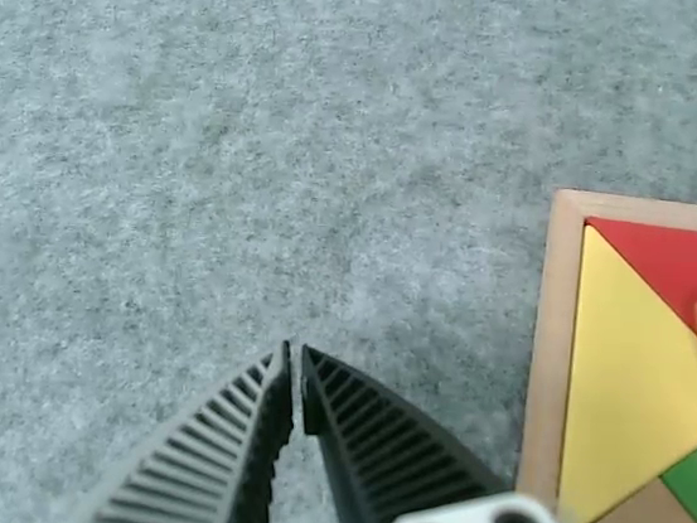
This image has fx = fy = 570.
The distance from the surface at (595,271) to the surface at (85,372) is 17.7 centimeters.
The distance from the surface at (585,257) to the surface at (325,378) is 10.5 centimeters.
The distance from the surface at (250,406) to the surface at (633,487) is 11.2 centimeters.
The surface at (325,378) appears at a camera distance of 11.9 centimeters.
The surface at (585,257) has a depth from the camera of 18.1 centimeters.
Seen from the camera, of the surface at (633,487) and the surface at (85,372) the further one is the surface at (85,372).
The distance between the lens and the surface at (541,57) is 22.8 centimeters.
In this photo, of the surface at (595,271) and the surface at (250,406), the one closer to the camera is the surface at (250,406).
